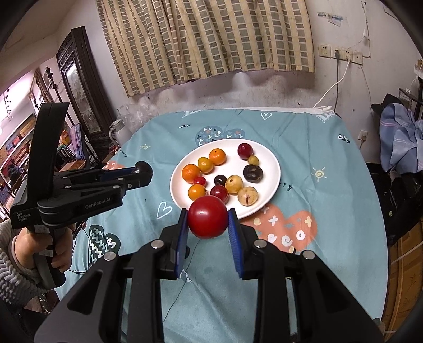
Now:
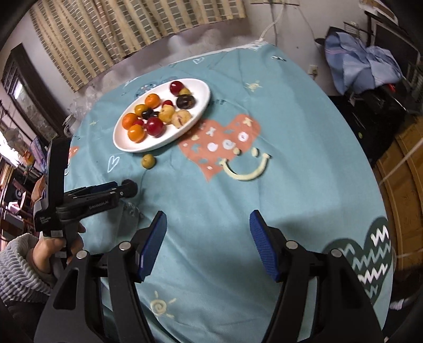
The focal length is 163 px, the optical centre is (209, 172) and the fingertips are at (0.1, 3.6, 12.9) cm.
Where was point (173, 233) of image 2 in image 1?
[217, 306]
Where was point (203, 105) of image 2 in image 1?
[272, 188]
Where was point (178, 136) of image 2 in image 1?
[242, 217]
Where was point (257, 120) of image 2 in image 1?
[316, 221]
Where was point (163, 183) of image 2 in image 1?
[217, 259]
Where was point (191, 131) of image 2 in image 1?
[254, 213]
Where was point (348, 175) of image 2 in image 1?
[367, 286]
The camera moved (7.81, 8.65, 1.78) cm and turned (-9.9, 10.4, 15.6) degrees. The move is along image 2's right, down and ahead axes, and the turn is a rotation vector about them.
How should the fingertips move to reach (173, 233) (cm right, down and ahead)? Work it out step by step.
Same point in image 1: (217, 306)
Lens distortion: too large to triangulate
Depth by eye: about 21.6 cm
Right of the camera: about -5.1 cm
Down from the camera: about 8.7 cm
Offset = (right, down, depth) - fingertips = (-5.1, 8.7, 21.6) - (0.1, 3.6, 12.9) = (-5.2, 5.1, 8.7) cm
Would closing now pinch that exact spot? no
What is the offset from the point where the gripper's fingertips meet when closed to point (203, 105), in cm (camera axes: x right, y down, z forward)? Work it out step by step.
Same point in image 1: (272, 188)
Lens distortion: too large to triangulate
Depth by eye: about 29.6 cm
Right of the camera: about -1.2 cm
Down from the camera: about -13.0 cm
Offset = (right, down, depth) - fingertips = (-1.2, -13.0, 29.6) - (0.1, 3.6, 12.9) = (-1.3, -16.6, 16.7) cm
Would closing now pinch that exact spot? no
